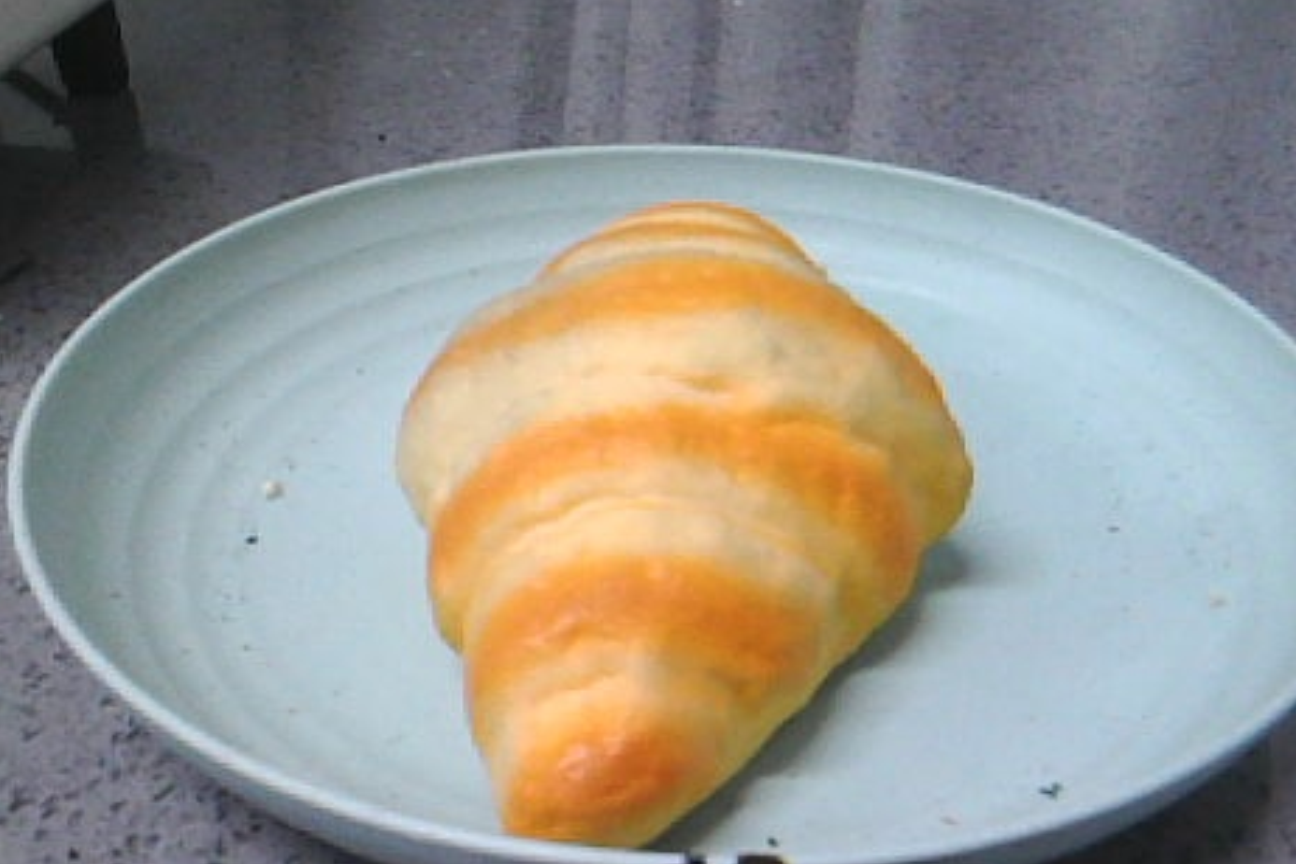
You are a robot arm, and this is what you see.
In camera coordinates, the pale green plate has a depth of 222 millimetres.
The real-world width of the bread is close to 76 millimetres.
The distance between the lens and the bread is 172 millimetres.
The pale green plate located at (x=1162, y=568) and the bread located at (x=657, y=523) are 93 millimetres apart.
